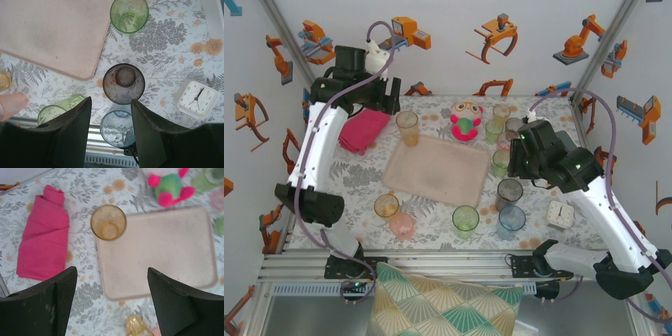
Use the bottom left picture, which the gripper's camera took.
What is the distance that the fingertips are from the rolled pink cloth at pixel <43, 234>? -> about 0.30 metres
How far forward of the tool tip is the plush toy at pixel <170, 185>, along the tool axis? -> about 0.32 metres
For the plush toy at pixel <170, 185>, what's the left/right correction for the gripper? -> right: 0.17 metres
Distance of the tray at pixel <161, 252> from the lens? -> about 0.45 metres
